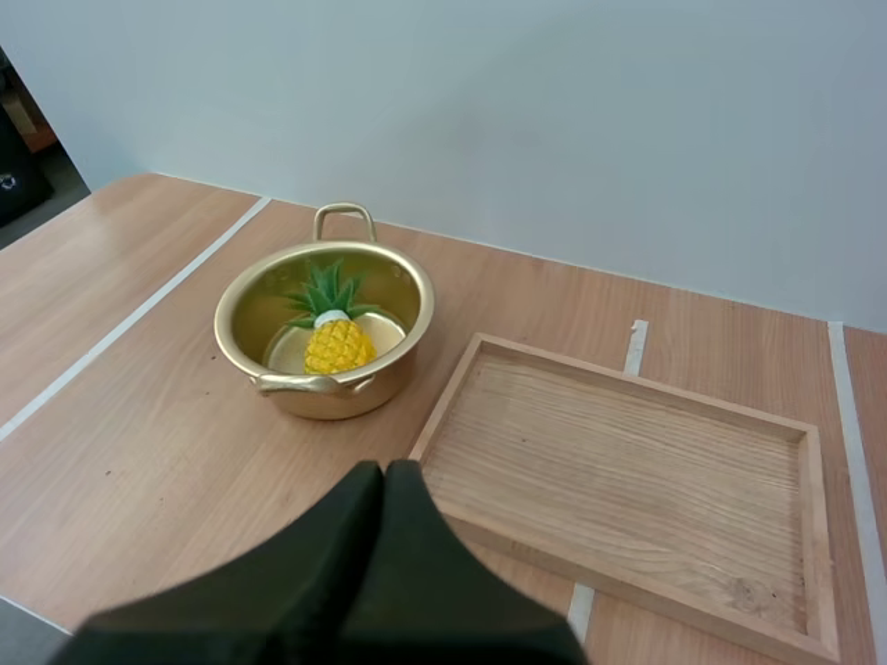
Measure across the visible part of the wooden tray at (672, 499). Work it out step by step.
Physical size: about 26.1 cm
Opposite edges: (436, 407), (829, 555)
Apparent size = sqrt((829 - 436)^2 + (555 - 407)^2) = 420 px
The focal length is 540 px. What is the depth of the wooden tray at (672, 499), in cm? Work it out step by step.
Distance from the camera = focal length * physical size / apparent size = 540 * 26.1 / 420 = 33.6 cm
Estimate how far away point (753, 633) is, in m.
0.293
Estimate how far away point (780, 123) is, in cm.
39.6
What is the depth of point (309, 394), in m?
0.375
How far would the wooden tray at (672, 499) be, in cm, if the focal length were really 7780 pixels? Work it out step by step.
Distance from the camera = focal length * physical size / apparent size = 7780 * 26.1 / 420 = 483.5 cm
